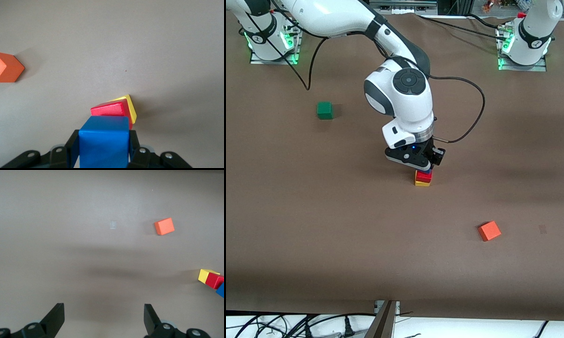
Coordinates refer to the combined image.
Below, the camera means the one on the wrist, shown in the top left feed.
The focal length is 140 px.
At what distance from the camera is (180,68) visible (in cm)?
27.1

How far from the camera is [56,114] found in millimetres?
338

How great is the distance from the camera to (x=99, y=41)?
310 mm

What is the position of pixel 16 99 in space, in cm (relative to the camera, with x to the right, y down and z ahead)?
(-24.1, 3.9, 36.5)

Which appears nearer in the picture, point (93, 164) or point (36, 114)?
point (93, 164)

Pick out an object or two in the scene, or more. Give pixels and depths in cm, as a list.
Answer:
- blue block (104,145): 13.4 cm

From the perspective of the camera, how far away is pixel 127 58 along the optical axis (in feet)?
0.970

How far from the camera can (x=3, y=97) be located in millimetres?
375

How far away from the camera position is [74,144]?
0.433 ft

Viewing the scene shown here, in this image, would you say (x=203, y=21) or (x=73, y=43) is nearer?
(x=203, y=21)

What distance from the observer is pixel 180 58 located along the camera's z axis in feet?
0.889

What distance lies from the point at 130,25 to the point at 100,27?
6.6 centimetres

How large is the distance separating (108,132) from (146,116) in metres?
0.171

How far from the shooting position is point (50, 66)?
13.35 inches

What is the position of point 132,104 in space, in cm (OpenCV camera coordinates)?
(4.0, 4.1, 28.5)

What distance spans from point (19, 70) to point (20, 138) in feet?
0.563

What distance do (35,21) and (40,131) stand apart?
26.6 cm

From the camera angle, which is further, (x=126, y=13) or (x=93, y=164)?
(x=126, y=13)
